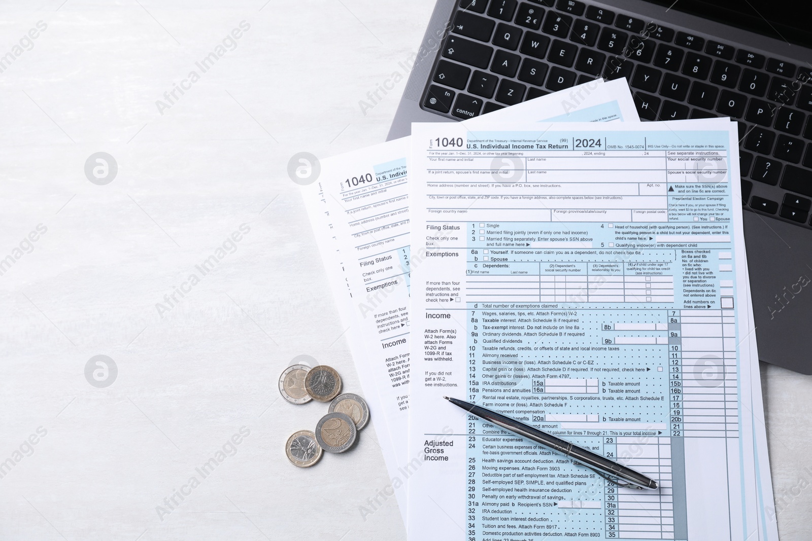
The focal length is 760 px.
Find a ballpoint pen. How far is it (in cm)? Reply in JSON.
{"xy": [564, 448], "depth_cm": 48.0}
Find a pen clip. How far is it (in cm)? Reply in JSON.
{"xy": [611, 479], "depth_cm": 48.2}
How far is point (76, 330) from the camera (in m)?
0.52
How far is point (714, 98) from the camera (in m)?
0.50
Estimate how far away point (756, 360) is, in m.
0.49
